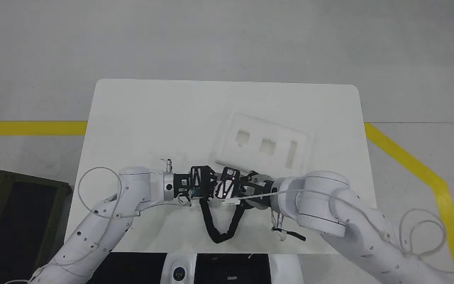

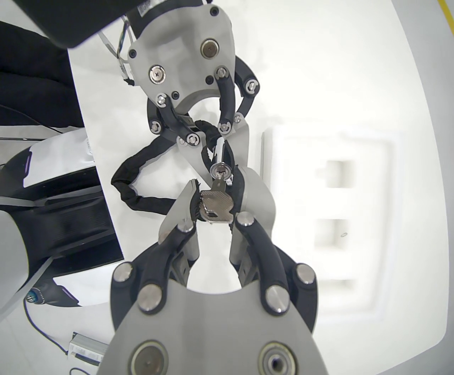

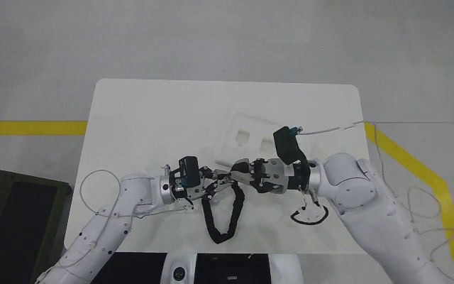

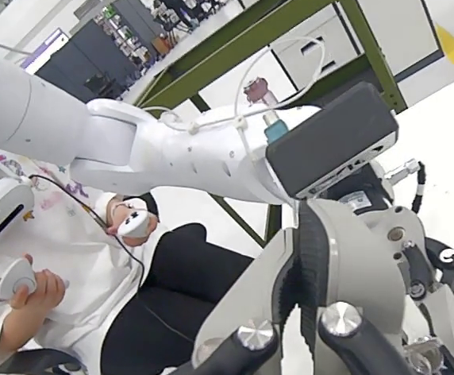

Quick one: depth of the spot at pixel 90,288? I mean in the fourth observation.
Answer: 86.8 centimetres
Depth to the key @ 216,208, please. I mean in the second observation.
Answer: 10.7 centimetres
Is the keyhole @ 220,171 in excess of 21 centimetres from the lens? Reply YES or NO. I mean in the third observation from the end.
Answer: NO
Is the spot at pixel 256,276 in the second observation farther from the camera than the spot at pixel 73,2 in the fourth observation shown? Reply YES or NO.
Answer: NO
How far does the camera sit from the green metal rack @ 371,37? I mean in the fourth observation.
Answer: 93.7 centimetres
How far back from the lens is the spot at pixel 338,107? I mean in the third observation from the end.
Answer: 26.7 centimetres
